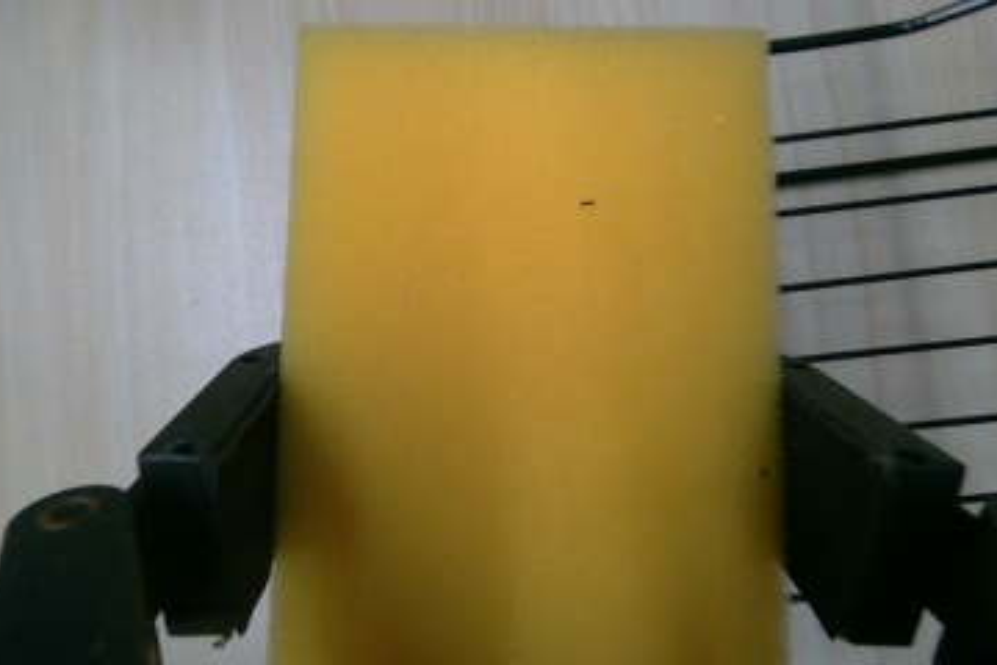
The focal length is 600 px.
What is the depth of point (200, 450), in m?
0.066
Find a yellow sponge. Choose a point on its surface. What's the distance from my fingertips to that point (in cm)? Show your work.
Where the fingertips would meet: pixel (500, 367), depth ≈ 11.2 cm
Yellow sponge: pixel (530, 519), depth ≈ 7.9 cm
Forward = object depth - fingertip depth = 7.9 - 11.2 = -3.3 cm
Right of the fingertips ≈ 0.1 cm
Down from the fingertips ≈ 1.8 cm
Total distance = sqrt(forward^2 + right^2 + down^2) = sqrt((-3.3)^2 + 0.1^2 + 1.8^2) = 3.8 cm
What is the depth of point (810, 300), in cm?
17.4
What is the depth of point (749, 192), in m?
0.083
